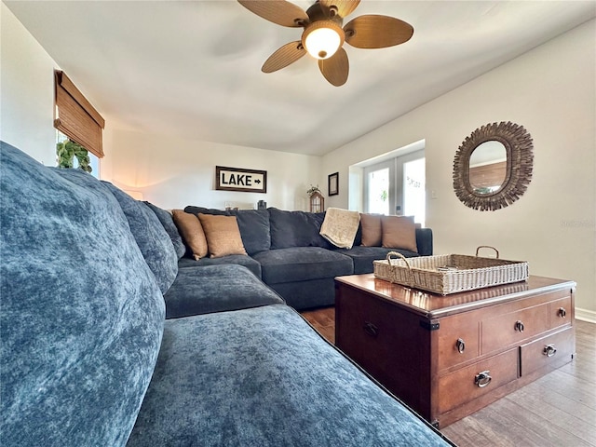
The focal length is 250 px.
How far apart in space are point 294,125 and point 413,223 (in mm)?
2424

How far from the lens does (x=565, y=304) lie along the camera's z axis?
1.24 meters

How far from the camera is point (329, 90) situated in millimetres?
2902

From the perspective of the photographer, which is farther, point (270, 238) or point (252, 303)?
point (270, 238)

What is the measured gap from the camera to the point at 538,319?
44.4 inches

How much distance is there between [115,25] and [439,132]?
3.44 m

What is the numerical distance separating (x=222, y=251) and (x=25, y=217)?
1.80m

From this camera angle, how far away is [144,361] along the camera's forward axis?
391 mm

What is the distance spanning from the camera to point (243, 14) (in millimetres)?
1846

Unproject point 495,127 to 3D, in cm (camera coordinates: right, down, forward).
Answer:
(200, -97, 248)

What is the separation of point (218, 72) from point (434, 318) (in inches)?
113

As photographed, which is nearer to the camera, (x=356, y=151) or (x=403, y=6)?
(x=403, y=6)

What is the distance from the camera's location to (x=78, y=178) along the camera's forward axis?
575 millimetres

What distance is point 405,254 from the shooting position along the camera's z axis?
2404 mm

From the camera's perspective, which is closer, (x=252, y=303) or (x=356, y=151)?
(x=252, y=303)

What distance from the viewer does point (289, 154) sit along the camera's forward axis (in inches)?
215

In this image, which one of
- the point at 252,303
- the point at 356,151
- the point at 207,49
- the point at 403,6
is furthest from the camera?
the point at 356,151

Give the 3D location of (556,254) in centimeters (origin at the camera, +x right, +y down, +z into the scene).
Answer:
(219, 26, 208)

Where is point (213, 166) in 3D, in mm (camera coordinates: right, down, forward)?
(-1647, -1119, 4789)

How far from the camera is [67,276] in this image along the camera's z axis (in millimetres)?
290

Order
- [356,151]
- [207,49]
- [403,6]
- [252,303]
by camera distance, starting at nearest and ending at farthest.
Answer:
1. [252,303]
2. [403,6]
3. [207,49]
4. [356,151]

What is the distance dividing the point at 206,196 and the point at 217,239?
296 cm

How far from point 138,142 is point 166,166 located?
1.84 ft
